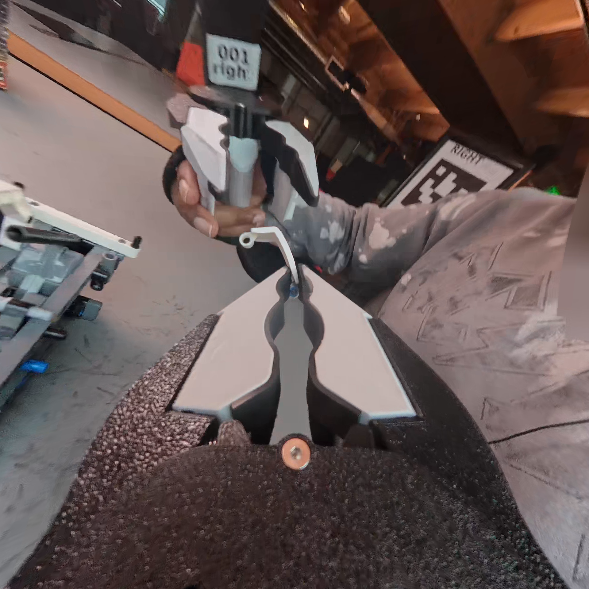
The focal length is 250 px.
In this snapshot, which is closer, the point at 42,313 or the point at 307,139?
the point at 42,313

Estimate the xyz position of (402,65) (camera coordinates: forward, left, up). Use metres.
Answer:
(4.355, -1.900, 4.036)

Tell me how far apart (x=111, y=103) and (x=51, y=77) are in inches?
3.76

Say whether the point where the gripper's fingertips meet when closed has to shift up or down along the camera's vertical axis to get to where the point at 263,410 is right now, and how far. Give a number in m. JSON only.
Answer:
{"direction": "down", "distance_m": 0.049}

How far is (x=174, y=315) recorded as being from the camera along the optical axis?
235 mm

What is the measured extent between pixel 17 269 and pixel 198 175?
11.2cm

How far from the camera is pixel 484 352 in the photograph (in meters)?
0.221

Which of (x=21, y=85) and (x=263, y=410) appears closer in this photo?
(x=263, y=410)

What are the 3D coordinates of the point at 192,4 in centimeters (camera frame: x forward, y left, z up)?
(349.1, 144.5, 409.8)

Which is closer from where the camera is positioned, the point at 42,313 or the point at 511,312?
the point at 42,313

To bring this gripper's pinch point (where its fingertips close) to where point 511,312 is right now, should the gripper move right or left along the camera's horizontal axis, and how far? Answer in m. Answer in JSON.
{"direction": "right", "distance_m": 0.196}

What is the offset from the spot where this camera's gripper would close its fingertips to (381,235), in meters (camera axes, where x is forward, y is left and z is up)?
(0.232, -0.135, 0.078)

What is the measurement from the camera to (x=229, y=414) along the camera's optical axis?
0.064 meters

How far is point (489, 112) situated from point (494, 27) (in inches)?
37.94

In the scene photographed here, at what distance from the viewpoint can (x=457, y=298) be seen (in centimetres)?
26.5

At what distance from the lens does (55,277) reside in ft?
0.471

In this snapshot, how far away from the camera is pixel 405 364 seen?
77mm

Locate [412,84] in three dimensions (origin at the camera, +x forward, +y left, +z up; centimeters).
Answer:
(465.4, -221.6, 394.9)

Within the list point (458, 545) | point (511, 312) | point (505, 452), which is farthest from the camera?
point (511, 312)

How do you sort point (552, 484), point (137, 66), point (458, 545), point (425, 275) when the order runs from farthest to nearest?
1. point (137, 66)
2. point (425, 275)
3. point (552, 484)
4. point (458, 545)

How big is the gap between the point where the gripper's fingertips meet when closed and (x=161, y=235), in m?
0.244

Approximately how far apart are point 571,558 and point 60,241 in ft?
1.153

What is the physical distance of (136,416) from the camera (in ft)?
0.203

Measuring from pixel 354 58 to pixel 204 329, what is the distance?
6.922 m

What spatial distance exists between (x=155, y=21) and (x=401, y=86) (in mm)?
4341

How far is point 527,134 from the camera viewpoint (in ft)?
12.527

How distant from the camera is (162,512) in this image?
0.043m
